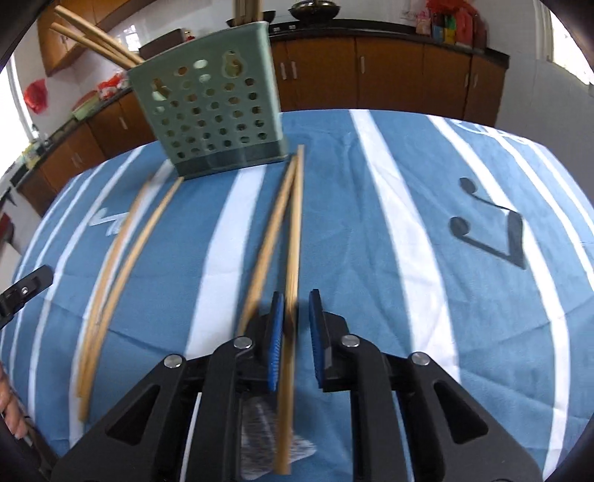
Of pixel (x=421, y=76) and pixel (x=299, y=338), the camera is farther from pixel (x=421, y=76).
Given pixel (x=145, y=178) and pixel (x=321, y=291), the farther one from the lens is pixel (x=145, y=178).
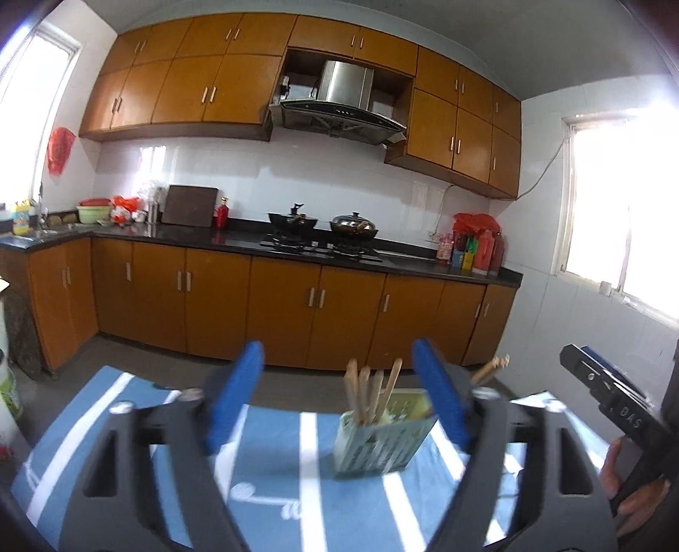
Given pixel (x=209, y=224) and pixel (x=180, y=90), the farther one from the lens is pixel (x=209, y=224).
